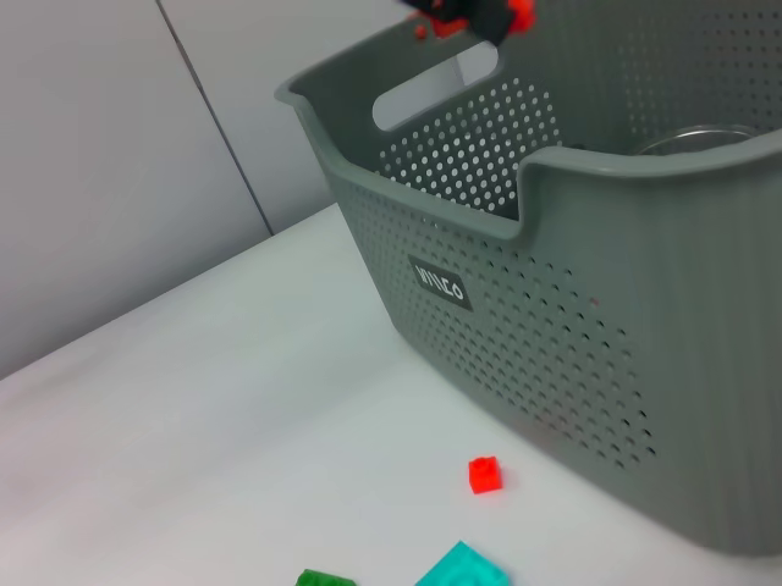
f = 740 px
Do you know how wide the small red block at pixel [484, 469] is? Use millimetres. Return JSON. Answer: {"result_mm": 16}
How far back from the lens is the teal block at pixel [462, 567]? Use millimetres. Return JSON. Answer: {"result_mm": 347}
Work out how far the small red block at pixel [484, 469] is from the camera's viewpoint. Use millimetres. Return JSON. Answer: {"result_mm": 392}
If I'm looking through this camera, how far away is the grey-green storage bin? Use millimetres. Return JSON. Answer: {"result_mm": 267}
